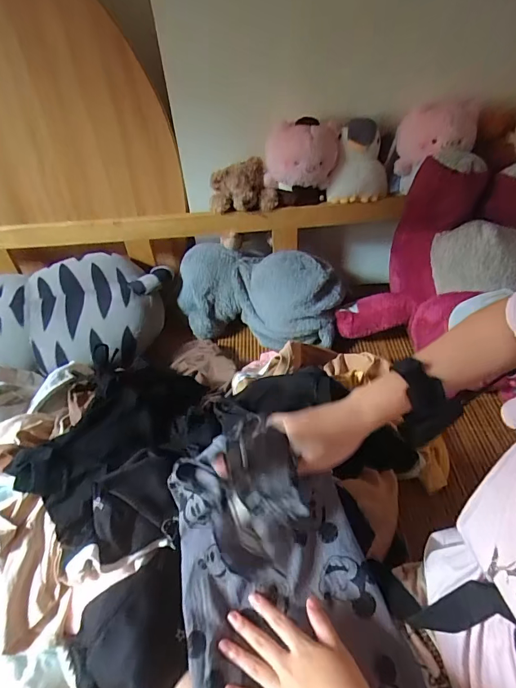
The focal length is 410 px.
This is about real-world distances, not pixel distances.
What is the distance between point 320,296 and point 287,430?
465mm

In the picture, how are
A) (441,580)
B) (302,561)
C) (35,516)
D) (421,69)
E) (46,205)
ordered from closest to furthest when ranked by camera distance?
(441,580) → (302,561) → (35,516) → (421,69) → (46,205)

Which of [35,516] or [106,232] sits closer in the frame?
[35,516]

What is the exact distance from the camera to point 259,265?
2.996 feet

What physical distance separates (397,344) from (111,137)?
2.610 feet

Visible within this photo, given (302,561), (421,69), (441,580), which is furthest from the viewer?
(421,69)

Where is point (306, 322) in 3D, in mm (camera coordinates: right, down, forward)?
(104, -46, 870)

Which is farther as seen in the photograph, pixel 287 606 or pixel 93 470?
pixel 93 470

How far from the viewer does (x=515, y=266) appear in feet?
2.476

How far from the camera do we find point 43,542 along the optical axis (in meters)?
0.519

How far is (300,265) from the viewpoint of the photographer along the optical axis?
0.849 metres

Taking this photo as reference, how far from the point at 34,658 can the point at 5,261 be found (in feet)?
2.832

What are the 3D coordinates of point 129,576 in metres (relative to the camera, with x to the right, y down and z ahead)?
(-0.147, 0.266, 0.468)

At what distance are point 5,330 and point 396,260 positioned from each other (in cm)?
82.4

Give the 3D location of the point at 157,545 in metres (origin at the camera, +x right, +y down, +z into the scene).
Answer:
(-0.123, 0.245, 0.499)

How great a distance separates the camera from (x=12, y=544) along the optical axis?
1.675 ft

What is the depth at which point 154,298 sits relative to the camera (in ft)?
3.128

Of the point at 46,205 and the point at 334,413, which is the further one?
the point at 46,205

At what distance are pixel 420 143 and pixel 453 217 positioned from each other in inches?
6.46

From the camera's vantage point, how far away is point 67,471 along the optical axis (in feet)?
1.785

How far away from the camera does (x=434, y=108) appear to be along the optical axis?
81.8 cm

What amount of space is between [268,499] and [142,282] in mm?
669

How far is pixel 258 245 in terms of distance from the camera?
100.1cm
